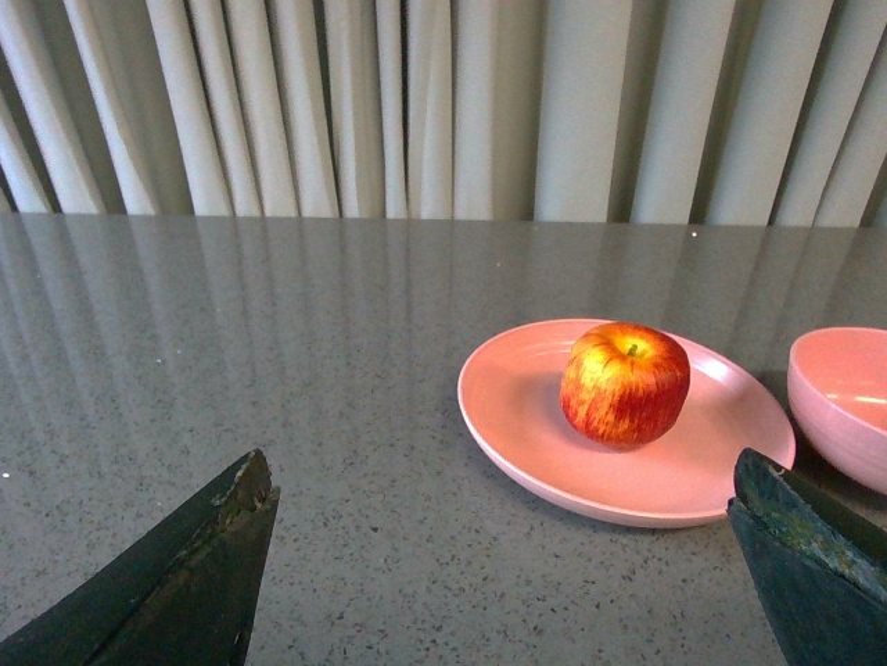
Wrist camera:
**Which side of the frame, left or right, holds the bowl at pixel [836, 364]?**
Right.

**Swinging the camera right or left: which one points it more away from the bowl at pixel [836, 364]?**
Left.

**To slide the apple at pixel [627, 375] to the nearest side edge of the photo, which way should it move, right or left?**
Right.

